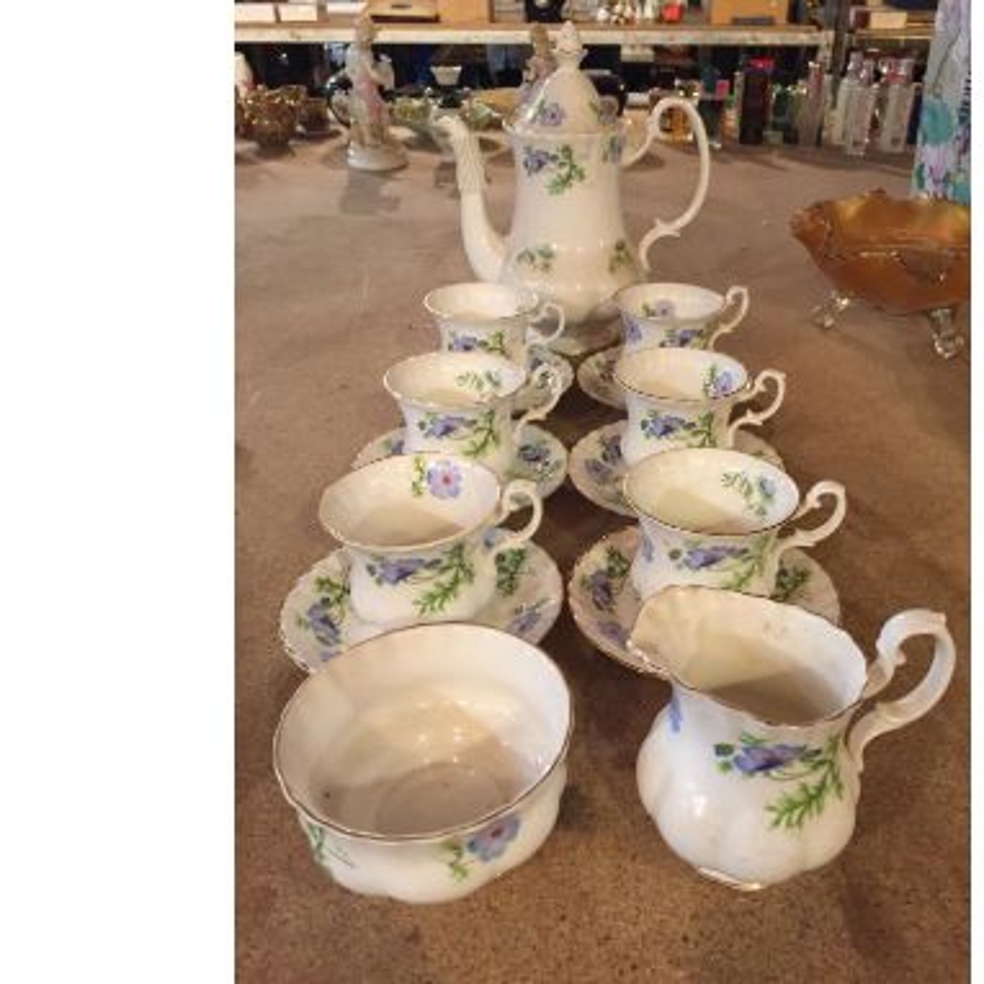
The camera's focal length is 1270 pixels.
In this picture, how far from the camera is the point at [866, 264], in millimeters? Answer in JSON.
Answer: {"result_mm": 959}
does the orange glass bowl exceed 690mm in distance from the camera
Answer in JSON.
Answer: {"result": true}
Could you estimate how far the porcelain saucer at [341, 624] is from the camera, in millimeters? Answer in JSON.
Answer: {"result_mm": 630}
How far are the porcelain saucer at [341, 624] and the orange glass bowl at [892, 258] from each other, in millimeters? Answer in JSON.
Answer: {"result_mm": 532}
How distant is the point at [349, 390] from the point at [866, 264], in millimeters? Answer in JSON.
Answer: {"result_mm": 398}
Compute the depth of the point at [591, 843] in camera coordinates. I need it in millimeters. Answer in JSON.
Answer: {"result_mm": 538}
